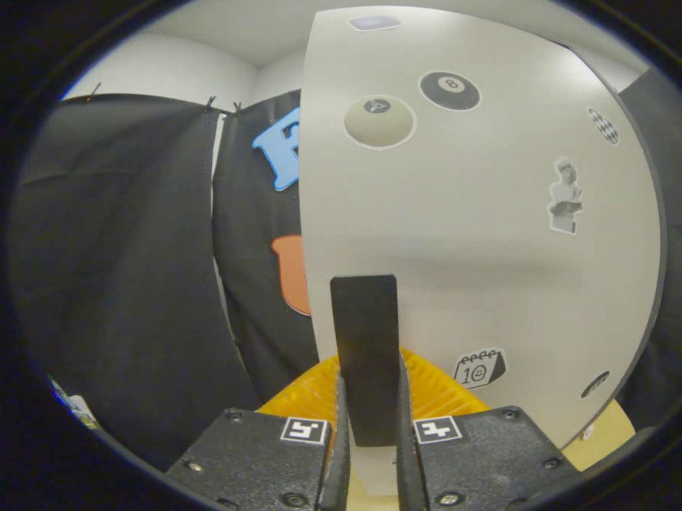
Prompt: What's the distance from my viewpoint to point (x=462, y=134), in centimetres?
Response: 14.1

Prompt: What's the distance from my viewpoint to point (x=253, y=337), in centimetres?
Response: 104.2

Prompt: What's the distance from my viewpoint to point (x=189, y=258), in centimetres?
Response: 93.0

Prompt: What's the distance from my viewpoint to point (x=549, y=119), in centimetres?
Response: 12.1

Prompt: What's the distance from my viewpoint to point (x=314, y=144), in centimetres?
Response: 15.4

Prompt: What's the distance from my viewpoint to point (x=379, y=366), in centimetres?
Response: 11.5

